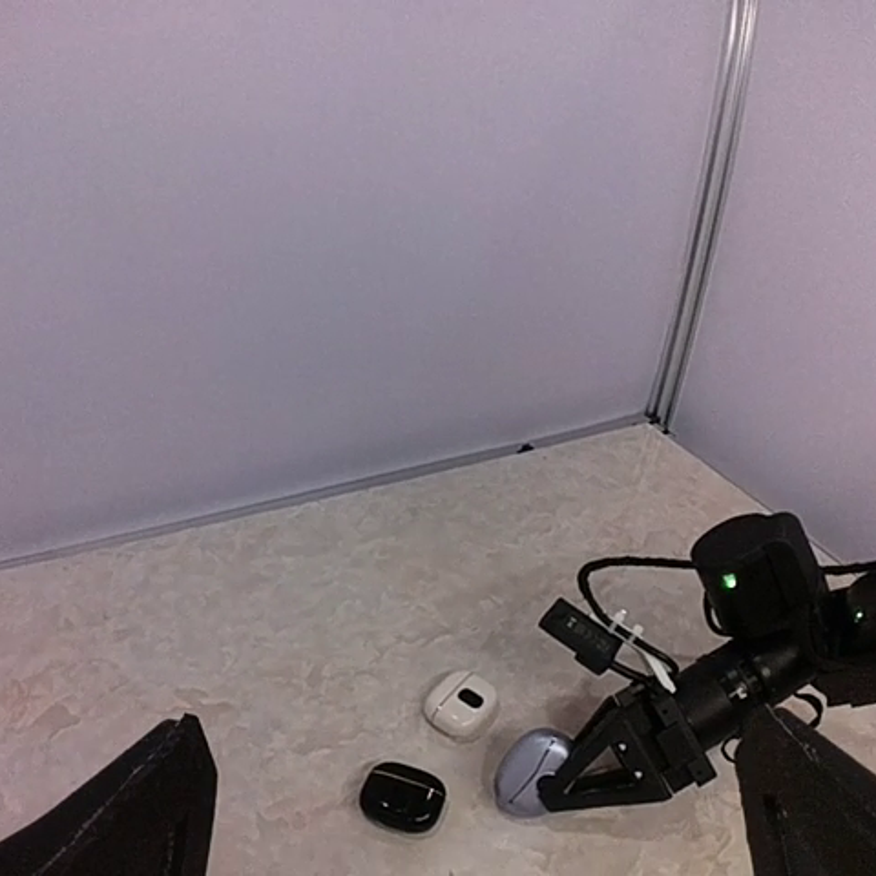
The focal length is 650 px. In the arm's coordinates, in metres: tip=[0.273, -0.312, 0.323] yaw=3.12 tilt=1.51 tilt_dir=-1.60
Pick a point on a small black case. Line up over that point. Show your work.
Small black case: pixel (400, 798)
Spot straight below the gripper: below the picture
Offset right in the picture ≈ -0.007 m
Offset up in the picture ≈ 0.150 m
Picture right, in the arm's axes = (cos(yaw), sin(yaw)) = (cos(3.12), sin(3.12)) = (-1.000, 0.022)
Picture up, in the arm's axes = (-sin(yaw), cos(yaw)) = (-0.022, -1.000)
Move = offset right × picture right + offset up × picture up = -0.007 × (-1.000, 0.022) + 0.150 × (-0.022, -1.000) = (0.004, -0.150) m
Goal = tip + move = (0.273, -0.312) + (0.004, -0.150) = (0.277, -0.462) m
Length of the move = √(0.004² + (-0.150)²) = 0.150 m
Already lined up (within 0.02 m)? 0.150 ≥ 0.02, so no
